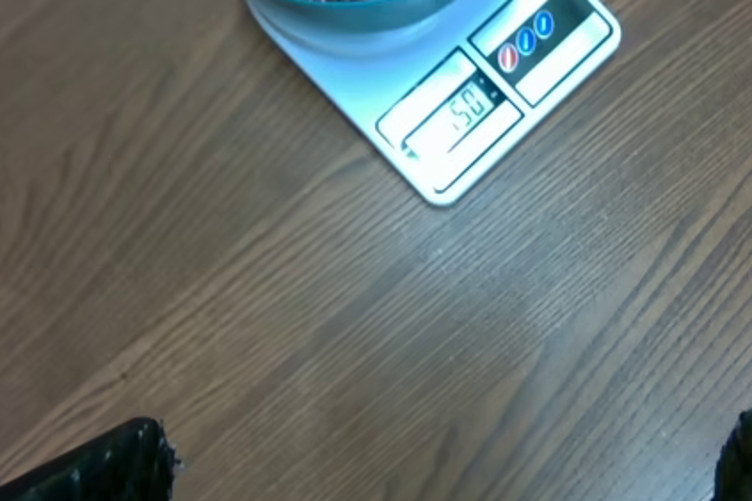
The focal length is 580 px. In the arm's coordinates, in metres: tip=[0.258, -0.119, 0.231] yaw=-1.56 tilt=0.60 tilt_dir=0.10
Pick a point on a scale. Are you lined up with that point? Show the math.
Scale: at (447, 84)
Where the gripper would land if it went straight down: (472, 366)
Error right in the image ≈ -0.015 m
Error up in the image ≈ 0.159 m
Image right, in the arm's axes = (cos(yaw), sin(yaw)) = (cos(-1.56), sin(-1.56)) = (0.011, -1.000)
Image up, in the arm's axes = (-sin(yaw), cos(yaw)) = (1.000, 0.011)
Move = error right * image right + error up * image up = -0.015 * (0.011, -1.000) + 0.159 * (1.000, 0.011) = (0.159, 0.017) m
New position = tip + move = (0.258, -0.119) + (0.159, 0.017) = (0.417, -0.102) m
Length of the move = sqrt(0.159^2 + 0.017^2) = 0.160 m
Lined up (within 0.02 m)? 0.160 >= 0.02, so no
